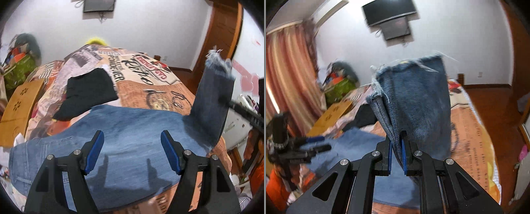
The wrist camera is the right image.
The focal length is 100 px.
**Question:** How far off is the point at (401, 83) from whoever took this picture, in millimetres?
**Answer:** 113mm.

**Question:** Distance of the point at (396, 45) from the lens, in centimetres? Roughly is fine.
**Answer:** 128cm.

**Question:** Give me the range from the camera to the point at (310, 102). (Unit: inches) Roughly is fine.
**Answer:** 51in.

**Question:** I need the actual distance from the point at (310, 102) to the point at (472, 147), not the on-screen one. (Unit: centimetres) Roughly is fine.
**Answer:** 202cm.

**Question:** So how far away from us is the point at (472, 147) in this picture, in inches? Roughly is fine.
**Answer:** 9in.

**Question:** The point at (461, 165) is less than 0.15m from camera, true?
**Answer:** Nope.

